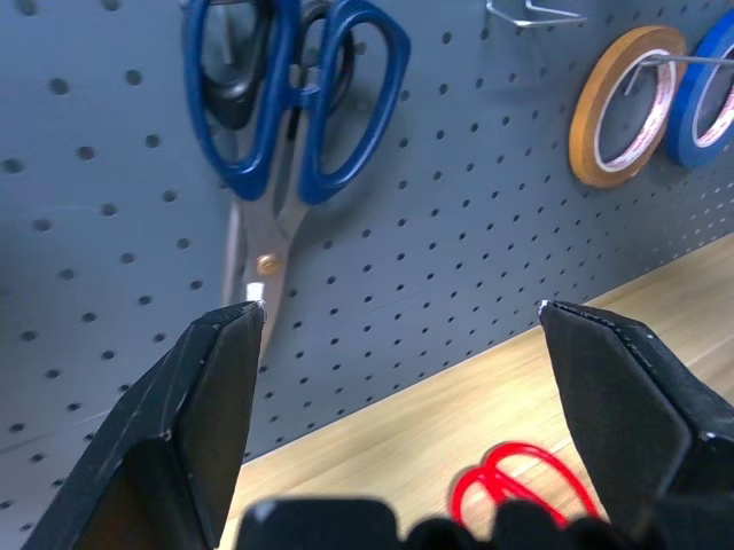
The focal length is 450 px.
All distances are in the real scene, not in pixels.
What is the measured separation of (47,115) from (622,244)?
0.433 metres

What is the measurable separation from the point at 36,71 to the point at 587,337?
191 millimetres

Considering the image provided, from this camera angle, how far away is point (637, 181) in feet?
1.218

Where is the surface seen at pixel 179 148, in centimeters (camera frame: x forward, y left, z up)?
(18.8, 7.8, 5.5)

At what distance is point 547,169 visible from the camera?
31.1 cm

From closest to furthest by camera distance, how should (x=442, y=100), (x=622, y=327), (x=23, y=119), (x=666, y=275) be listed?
(x=622, y=327) < (x=23, y=119) < (x=442, y=100) < (x=666, y=275)

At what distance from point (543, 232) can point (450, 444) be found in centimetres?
17.4

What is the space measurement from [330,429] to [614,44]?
319 mm

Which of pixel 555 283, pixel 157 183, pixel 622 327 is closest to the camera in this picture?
pixel 622 327

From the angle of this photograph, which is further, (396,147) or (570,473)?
(570,473)

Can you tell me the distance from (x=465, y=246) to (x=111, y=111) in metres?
0.220

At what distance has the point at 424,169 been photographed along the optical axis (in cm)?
25.8

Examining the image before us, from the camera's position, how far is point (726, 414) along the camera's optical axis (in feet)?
0.204

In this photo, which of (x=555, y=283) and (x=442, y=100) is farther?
(x=555, y=283)

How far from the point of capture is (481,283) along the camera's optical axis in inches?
13.51

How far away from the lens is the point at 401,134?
23.9 cm

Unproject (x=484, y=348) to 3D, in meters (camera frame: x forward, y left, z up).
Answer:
(0.389, -0.102, -0.060)

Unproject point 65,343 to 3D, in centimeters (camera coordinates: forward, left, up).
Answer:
(21.2, 14.2, -3.0)

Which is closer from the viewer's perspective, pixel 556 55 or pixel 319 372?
pixel 556 55

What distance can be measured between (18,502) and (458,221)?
0.991 ft

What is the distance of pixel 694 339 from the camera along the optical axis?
39.0cm

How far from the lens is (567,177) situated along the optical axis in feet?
1.071

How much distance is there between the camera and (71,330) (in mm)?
210
